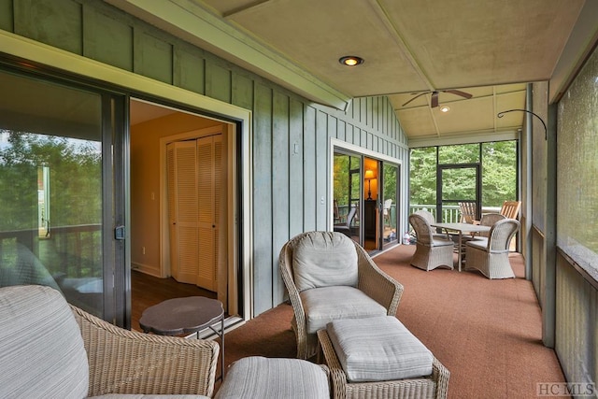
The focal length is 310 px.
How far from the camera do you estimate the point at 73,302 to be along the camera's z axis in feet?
6.29

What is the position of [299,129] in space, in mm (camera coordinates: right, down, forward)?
(6, -861, 3865)

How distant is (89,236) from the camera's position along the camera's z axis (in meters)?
2.00

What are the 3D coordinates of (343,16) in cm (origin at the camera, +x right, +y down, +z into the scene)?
(30, -125, 214)

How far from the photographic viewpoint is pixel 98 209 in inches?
80.3

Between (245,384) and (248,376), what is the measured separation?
0.21ft

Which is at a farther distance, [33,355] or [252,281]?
[252,281]

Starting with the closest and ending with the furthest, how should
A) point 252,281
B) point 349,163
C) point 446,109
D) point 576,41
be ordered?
point 576,41
point 252,281
point 349,163
point 446,109

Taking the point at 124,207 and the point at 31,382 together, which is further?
the point at 124,207

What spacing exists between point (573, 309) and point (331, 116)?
3.40 m

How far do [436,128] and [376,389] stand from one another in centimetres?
726

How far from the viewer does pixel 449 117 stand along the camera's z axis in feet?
23.6

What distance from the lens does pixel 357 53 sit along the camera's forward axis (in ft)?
8.84

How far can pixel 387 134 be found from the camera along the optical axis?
6789 mm

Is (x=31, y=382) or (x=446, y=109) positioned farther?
(x=446, y=109)

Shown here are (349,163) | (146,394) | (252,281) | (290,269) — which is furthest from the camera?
(349,163)

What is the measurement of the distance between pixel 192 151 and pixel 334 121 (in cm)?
208

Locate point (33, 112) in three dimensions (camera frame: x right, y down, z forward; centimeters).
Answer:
(-147, -48, 174)

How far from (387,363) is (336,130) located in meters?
3.63

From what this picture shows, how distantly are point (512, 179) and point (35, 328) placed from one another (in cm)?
911

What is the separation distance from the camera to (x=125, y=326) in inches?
84.4

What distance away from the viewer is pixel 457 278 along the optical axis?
4812 millimetres

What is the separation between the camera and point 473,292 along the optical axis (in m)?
4.16
